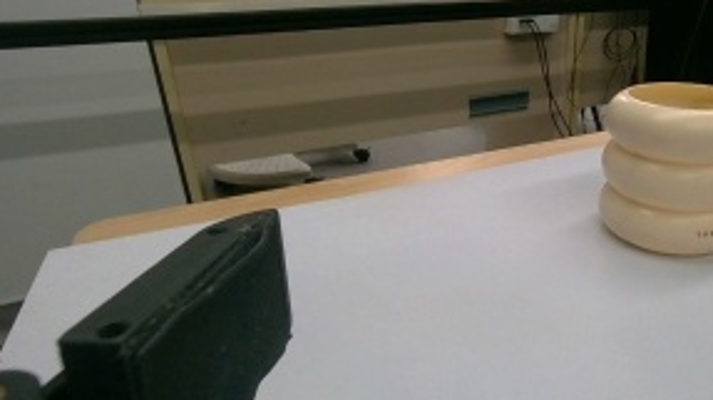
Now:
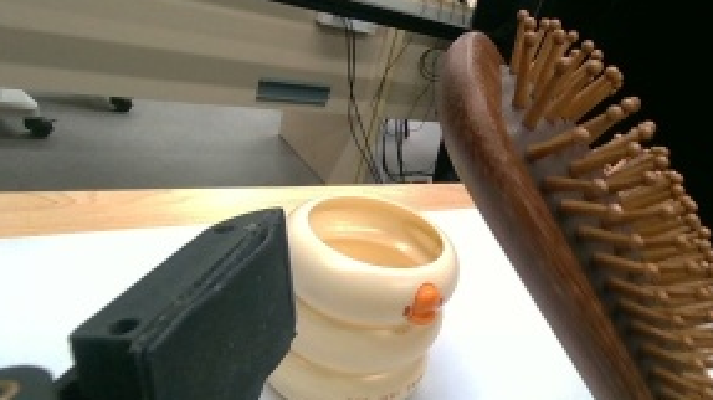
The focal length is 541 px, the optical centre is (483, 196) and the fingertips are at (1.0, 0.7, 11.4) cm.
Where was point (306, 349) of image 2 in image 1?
[650, 195]
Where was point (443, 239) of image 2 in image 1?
out of view
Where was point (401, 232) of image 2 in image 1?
[706, 94]
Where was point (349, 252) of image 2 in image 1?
[674, 104]
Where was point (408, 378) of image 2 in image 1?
out of view
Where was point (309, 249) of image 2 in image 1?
[641, 110]
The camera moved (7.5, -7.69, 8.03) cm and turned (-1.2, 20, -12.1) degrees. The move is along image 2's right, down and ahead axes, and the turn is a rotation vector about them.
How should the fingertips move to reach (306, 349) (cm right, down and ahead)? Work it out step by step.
Same point in image 1: (650, 195)
Lens distortion: small
Corrected for the turn = (650, 195) rotated by (1.2, -20, 12.1) degrees = (455, 198)
Shift in y = 198 - 349 = -151 px
Pixels from centre = 198 - 196 = 2 px
Depth = (focal length * move down - pixels from centre * move ahead) / shift = (541 * (-7.69) - 2 * 8.03) / (-151) = (-4160.29 - 16.06) / (-151) = -4176.35 / (-151) = 27.7 cm
Right of the camera = (x - centre x) * depth / focal length = (306 - 483) * 27.7 / 541 = -9.1 cm
Down from the camera = (y - centre y) * depth / focal length = (349 - 196) * 27.7 / 541 = 7.8 cm
From the fingertips = (right, down, depth) - fingertips = (-9.1, 7.8, 27.7) - (1.0, 0.7, 11.4) = (-10.1, 7.1, 16.3) cm
Between the fingers? no
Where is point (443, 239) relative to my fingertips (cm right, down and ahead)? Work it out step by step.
Same point in image 1: out of view, so can't triangulate
Depth by eye ~ 31.6 cm
Right of the camera = (x - centre x) * depth / focal length = (443 - 483) * 31.6 / 541 = -2.3 cm
Down from the camera = (y - centre y) * depth / focal length = (239 - 196) * 31.6 / 541 = 2.5 cm
From the fingertips = (right, down, depth) - fingertips = (-2.3, 2.5, 31.6) - (1.0, 0.7, 11.4) = (-3.3, 1.8, 20.2) cm
Between the fingers? no
